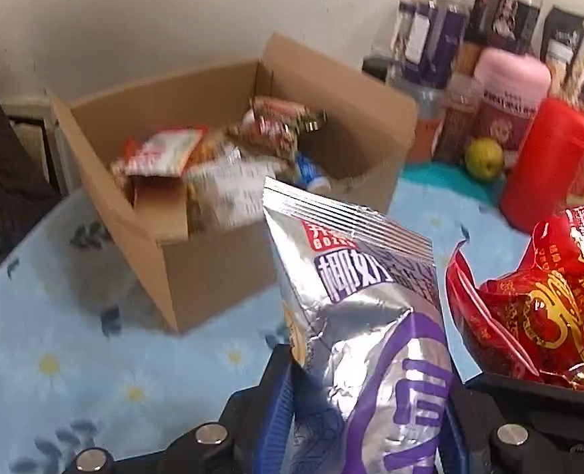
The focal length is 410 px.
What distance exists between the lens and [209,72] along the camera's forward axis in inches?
16.85

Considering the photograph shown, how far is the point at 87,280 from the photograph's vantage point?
29.9cm

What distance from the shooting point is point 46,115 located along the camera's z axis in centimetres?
79.3

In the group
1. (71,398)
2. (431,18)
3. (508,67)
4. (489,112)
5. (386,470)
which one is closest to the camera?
(386,470)

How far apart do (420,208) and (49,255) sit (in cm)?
36.6

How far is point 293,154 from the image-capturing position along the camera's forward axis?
0.368 m

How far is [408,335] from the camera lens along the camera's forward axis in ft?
0.277

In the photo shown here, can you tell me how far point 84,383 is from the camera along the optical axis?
23.4 centimetres

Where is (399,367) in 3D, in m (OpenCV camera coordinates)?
(0.022, 0.027, 0.080)

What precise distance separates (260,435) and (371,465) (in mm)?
24

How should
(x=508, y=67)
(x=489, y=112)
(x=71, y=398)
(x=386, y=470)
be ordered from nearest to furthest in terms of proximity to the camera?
(x=386, y=470)
(x=71, y=398)
(x=508, y=67)
(x=489, y=112)

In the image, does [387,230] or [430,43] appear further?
[430,43]

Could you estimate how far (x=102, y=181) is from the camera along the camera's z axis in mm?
239

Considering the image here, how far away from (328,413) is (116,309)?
248 millimetres

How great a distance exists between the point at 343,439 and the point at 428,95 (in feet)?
1.389

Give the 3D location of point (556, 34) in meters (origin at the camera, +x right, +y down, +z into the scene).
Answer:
(0.355, -0.291, 0.432)

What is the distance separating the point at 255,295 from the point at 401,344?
0.235 meters

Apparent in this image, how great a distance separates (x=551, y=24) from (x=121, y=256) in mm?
608

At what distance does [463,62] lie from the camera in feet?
1.619

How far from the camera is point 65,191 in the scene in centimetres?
92.4

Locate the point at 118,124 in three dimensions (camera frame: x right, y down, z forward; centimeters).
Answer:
(-18.4, -11.6, 38.9)

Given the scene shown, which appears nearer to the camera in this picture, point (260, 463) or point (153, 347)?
point (260, 463)

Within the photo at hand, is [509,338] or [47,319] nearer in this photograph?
[509,338]
